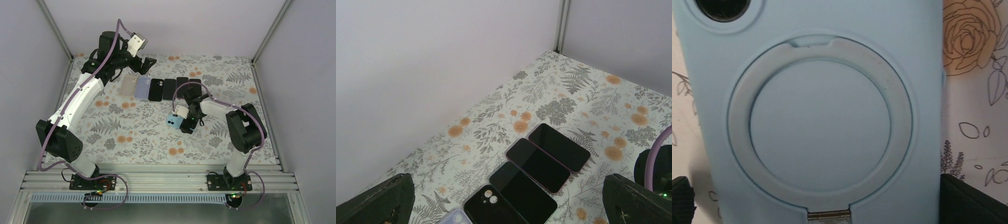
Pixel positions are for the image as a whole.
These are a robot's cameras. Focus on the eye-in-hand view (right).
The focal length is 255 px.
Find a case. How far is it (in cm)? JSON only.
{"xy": [819, 28], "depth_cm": 7.1}
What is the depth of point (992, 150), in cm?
9.1
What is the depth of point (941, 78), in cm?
7.5
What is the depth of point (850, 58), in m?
0.073
